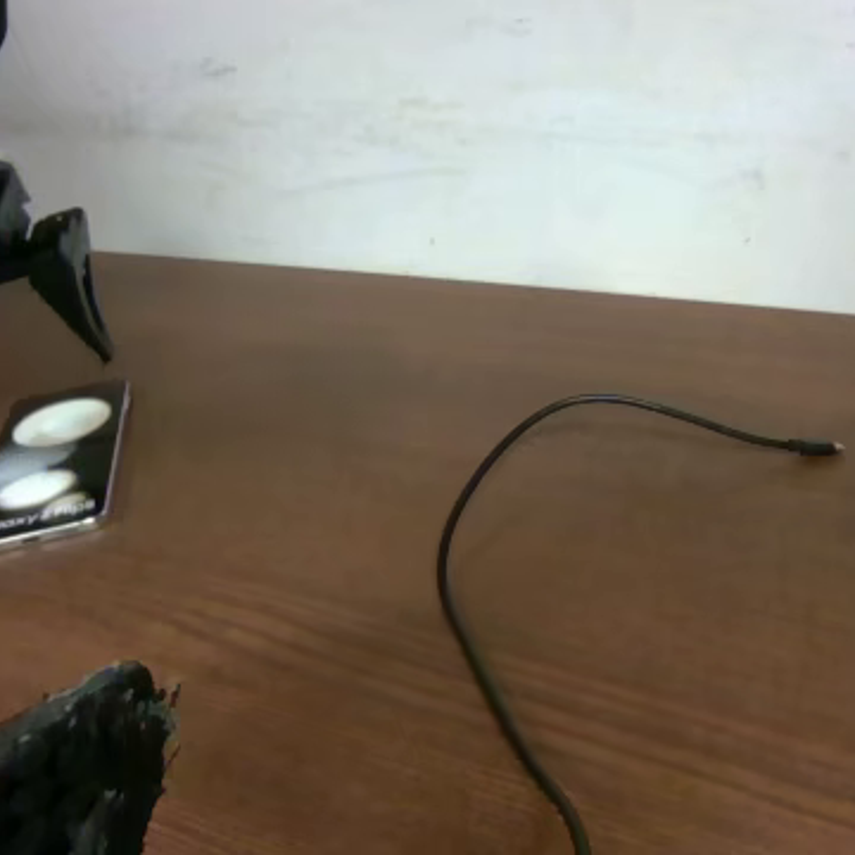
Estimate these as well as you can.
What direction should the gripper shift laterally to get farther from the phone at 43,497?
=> Right
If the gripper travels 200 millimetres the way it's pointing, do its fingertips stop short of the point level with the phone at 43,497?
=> Yes
